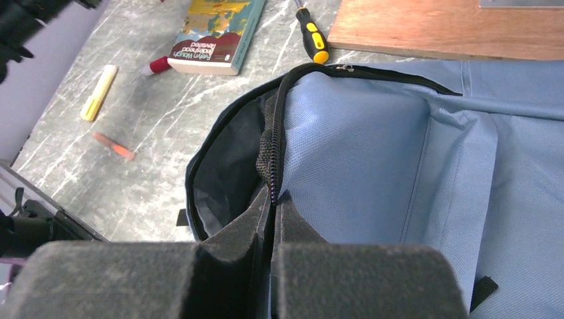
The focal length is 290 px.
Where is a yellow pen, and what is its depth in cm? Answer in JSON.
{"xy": [90, 107], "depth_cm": 54.7}
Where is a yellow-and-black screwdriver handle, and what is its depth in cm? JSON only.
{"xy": [316, 46], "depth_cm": 38.1}
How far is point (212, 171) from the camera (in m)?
0.291
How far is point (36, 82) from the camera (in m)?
0.642
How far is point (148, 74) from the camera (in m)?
0.520
